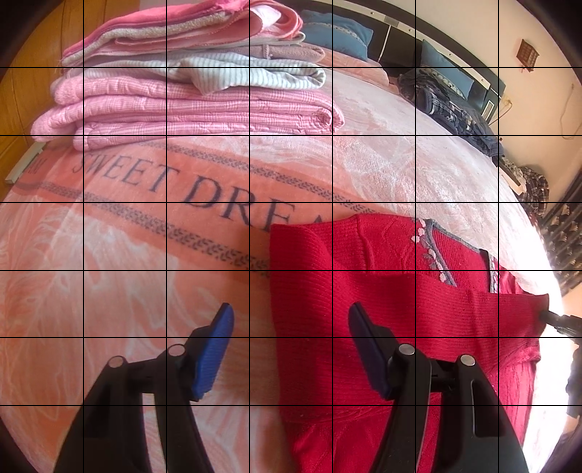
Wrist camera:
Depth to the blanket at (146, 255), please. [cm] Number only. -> 15.8
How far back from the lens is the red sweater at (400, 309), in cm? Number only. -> 16.6
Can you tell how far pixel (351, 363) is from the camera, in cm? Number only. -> 12.9
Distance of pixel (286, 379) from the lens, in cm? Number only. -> 12.8
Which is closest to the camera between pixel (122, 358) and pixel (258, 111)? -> pixel (122, 358)
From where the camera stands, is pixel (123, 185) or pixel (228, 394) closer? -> pixel (228, 394)
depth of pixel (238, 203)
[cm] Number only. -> 20.9
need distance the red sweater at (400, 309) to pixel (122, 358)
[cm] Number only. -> 19.0
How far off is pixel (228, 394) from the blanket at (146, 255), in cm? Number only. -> 12.6
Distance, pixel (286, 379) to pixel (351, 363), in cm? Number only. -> 4.4
